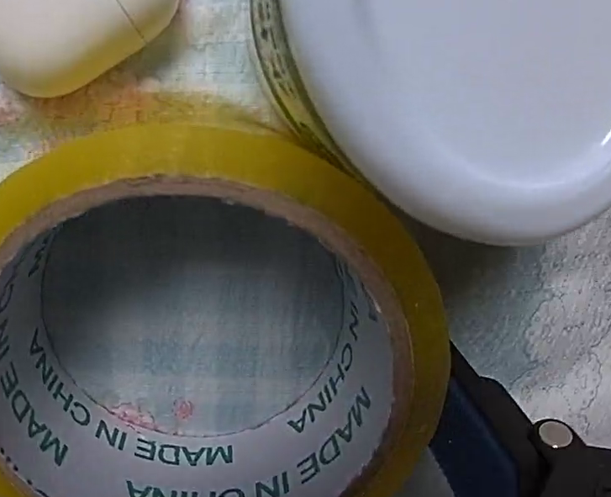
(1) Tell me which of pixel 303,415 and pixel 107,200 sits nearer to the lens.
A: pixel 107,200 B: pixel 303,415
Solution: A
(2) Tell me which of pixel 520,324 and pixel 133,260 sits nearer to the lens.
A: pixel 133,260 B: pixel 520,324
Solution: A
(3) Tell me which of pixel 11,9 and pixel 216,480 sits nearer to the lens.
A: pixel 11,9 B: pixel 216,480
Solution: A
(4) What's the camera's distance to pixel 559,311?
A: 8 cm B: 13 cm C: 22 cm D: 5 cm
Solution: B
(5) Pixel 11,9 from pixel 107,200, distance?
A: 1 cm B: 3 cm C: 2 cm D: 5 cm
Solution: D
